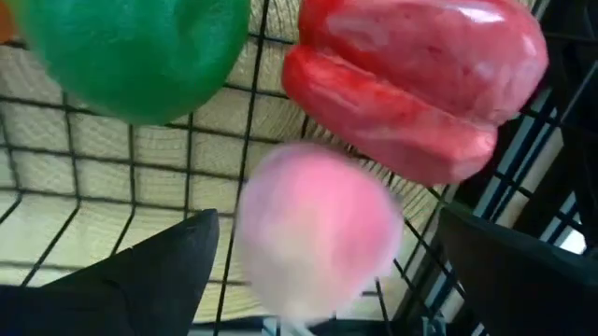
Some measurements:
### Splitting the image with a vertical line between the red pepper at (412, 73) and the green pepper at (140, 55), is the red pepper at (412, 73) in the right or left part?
right

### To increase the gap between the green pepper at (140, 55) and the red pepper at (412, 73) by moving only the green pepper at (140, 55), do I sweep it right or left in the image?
left

